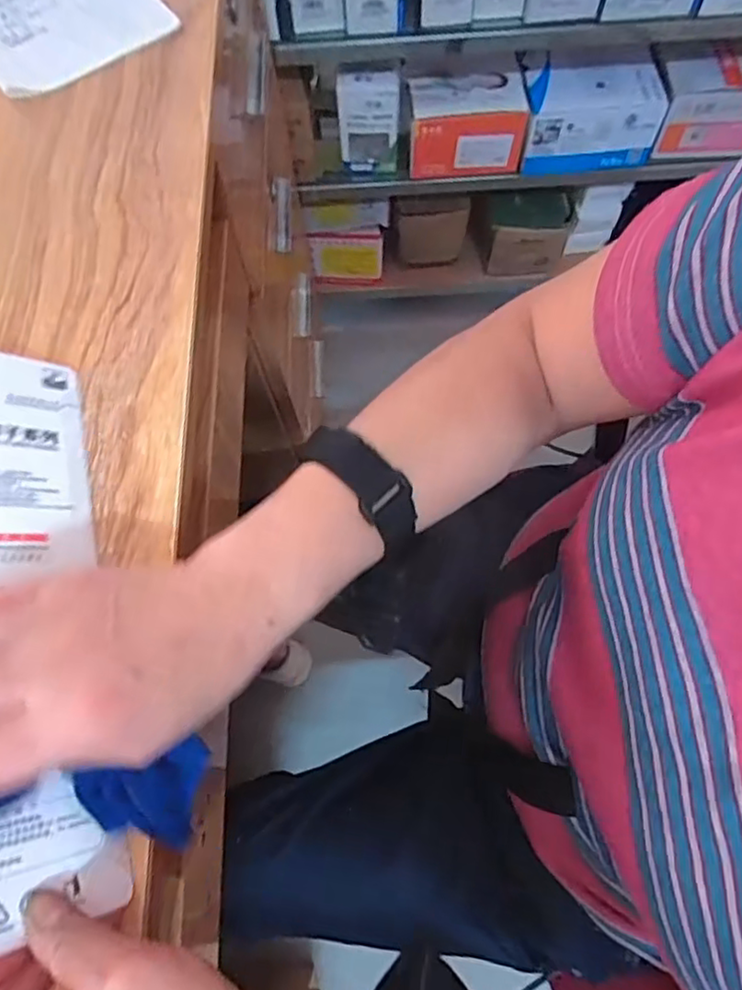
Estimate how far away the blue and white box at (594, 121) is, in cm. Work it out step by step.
Endpoints: (530, 109), (667, 109)
Actual size ≈ 20.8 cm
Size in the image = 667 - 530 = 137 px
Focal length ≈ 620 px
Distance = focal length × actual size / size in the image = 620 × 20.8 / 137 = 94.1 cm
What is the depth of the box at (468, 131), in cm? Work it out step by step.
Endpoints: (409, 125), (528, 124)
Actual size ≈ 18.1 cm
Size in the image = √((528 - 409)² + (125 - 124)²) = 119 px
Distance = focal length × actual size / size in the image = 620 × 18.1 / 119 = 94.3 cm
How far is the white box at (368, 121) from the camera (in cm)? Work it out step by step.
Endpoints: (369, 69), (369, 173)
Actual size ≈ 15.4 cm
Size in the image = 173 - 69 = 104 px
Distance = focal length × actual size / size in the image = 620 × 15.4 / 104 = 91.8 cm
